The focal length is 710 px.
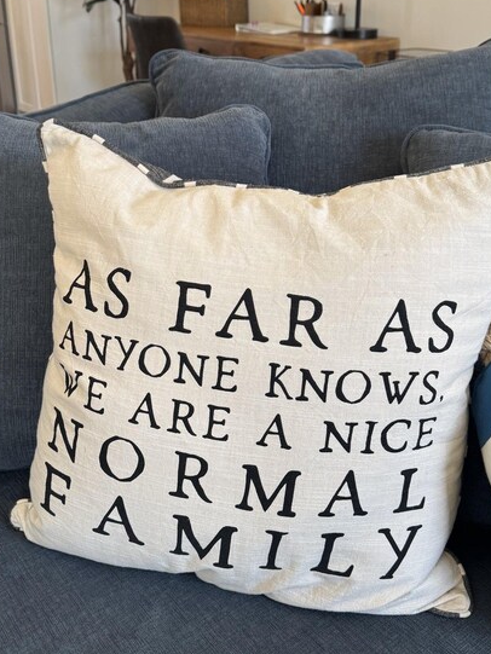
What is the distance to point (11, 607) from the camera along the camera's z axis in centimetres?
78

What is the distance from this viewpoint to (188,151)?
92 centimetres

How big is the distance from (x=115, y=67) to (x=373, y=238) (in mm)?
4097

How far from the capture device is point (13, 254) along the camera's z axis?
89 cm

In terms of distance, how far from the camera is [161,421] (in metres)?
0.71

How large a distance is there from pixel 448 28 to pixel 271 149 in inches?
83.1

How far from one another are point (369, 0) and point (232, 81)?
229 cm

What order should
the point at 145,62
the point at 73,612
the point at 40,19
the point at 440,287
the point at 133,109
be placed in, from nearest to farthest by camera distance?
the point at 440,287 → the point at 73,612 → the point at 133,109 → the point at 145,62 → the point at 40,19

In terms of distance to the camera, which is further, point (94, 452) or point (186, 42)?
point (186, 42)

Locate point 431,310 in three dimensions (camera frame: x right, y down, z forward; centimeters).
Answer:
(17, -2, 66)

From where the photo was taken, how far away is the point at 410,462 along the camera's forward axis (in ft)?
2.30

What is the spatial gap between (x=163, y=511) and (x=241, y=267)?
0.26 m

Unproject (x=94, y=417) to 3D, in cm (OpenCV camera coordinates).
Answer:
(-15, 9, 73)

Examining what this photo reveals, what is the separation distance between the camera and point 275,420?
69cm

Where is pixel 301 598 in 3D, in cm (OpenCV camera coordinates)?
(6, 28, 76)

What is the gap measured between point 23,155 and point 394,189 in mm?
488

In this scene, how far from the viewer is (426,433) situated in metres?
0.70

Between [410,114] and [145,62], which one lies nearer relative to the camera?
[410,114]

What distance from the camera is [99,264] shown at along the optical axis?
0.72 metres

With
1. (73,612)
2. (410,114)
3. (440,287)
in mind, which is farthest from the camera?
(410,114)

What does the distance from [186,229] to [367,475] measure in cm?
29

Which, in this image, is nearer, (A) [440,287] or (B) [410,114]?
(A) [440,287]

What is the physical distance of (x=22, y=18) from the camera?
13.8 feet
